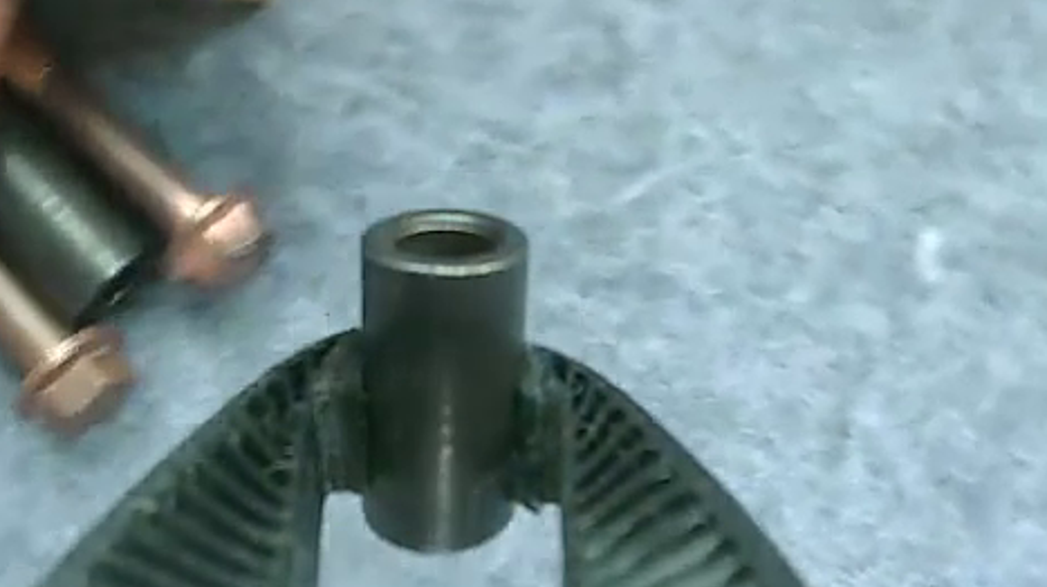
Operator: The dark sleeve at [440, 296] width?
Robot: Around 1.7 cm.
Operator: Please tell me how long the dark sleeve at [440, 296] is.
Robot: Around 3.8 cm.
